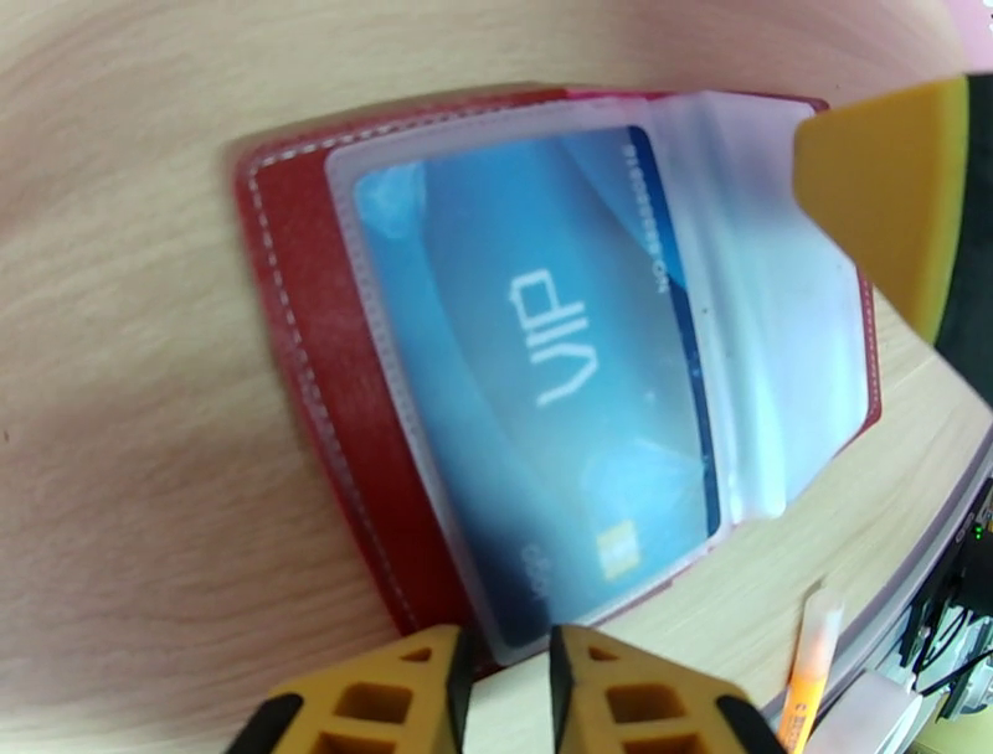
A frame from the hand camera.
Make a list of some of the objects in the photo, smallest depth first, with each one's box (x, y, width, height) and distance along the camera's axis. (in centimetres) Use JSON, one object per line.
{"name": "red leather card holder", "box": [233, 86, 648, 548], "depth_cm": 7.3}
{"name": "blue VIP card", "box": [354, 128, 366, 531], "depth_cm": 8.1}
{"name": "orange marker", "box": [778, 589, 66, 165], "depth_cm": 14.0}

